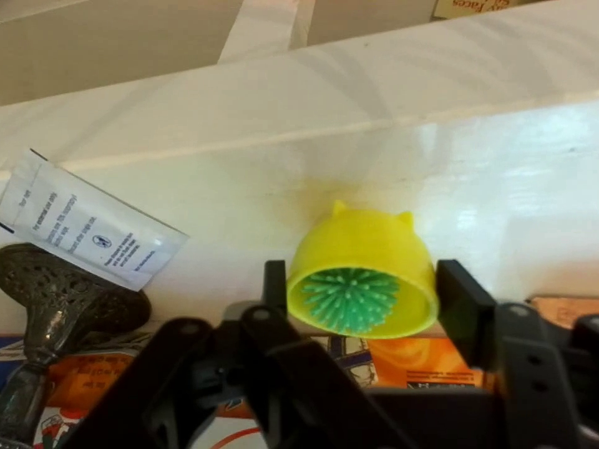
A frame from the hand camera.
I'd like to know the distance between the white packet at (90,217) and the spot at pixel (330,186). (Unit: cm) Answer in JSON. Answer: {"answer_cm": 11.2}
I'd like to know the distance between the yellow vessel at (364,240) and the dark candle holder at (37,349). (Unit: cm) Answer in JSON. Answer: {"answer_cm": 18.8}
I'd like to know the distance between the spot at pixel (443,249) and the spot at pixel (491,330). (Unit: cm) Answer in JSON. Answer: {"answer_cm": 7.7}
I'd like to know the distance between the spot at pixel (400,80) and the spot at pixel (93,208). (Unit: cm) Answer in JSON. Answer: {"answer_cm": 14.0}
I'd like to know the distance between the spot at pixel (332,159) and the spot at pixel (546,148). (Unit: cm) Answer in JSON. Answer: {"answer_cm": 7.0}
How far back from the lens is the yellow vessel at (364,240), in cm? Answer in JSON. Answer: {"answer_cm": 15.0}
